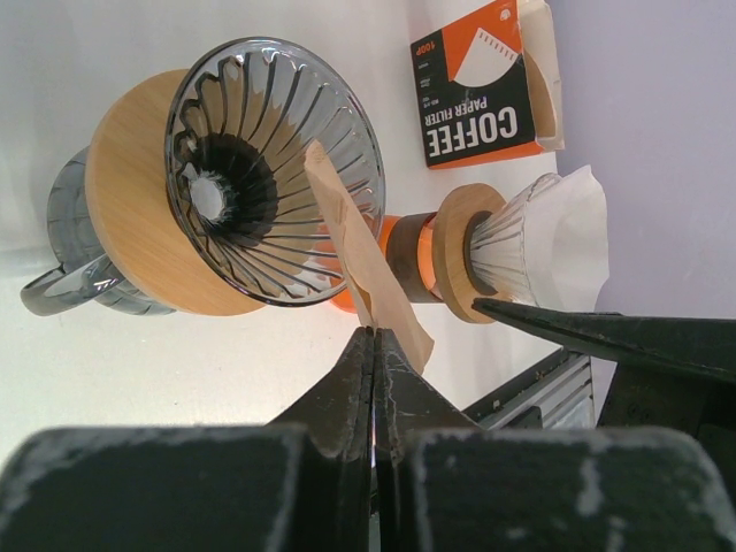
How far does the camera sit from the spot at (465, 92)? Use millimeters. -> 481 mm
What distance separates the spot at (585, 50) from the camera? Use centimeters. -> 77.1 cm
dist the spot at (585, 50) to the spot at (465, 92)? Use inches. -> 16.6 in
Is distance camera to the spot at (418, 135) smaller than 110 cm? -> Yes
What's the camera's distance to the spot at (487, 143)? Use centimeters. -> 47.3 cm
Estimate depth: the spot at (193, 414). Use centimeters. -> 34.0 cm
